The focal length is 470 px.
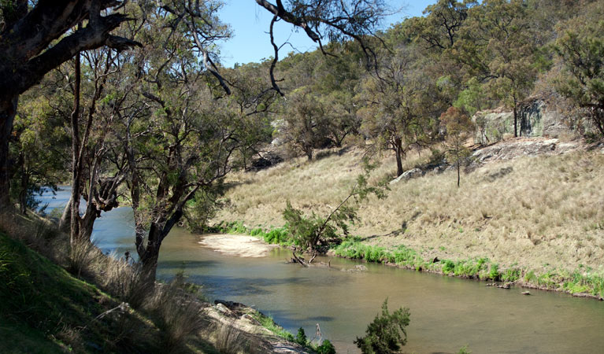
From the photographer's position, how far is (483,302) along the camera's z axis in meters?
17.2

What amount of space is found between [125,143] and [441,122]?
1198 inches

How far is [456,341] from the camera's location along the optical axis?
13.5 meters

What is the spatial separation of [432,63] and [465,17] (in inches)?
509

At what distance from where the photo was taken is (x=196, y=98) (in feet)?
40.5

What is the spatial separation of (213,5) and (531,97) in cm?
2752

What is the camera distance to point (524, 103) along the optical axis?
32.9 meters

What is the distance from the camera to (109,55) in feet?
34.2

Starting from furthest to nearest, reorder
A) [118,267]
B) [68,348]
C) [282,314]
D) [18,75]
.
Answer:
[282,314] > [118,267] > [18,75] > [68,348]

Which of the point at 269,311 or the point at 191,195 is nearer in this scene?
the point at 191,195

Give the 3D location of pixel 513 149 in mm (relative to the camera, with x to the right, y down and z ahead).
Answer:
(13566, -1746, 30391)

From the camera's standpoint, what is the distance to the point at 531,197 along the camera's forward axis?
2369cm

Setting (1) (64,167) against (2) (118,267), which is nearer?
(2) (118,267)

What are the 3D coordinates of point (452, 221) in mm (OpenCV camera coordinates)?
(8023, 2373, 25219)

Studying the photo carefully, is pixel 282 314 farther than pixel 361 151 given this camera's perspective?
No

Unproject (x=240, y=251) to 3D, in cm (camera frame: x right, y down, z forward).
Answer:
(-377, 457, 2903)

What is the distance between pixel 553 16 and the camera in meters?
57.3

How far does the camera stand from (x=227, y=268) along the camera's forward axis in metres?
24.2

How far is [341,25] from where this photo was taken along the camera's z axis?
24.9 ft

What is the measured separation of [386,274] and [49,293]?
713 inches

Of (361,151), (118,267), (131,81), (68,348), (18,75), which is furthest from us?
(361,151)

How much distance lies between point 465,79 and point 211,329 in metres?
45.4

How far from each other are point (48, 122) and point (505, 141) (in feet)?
90.5
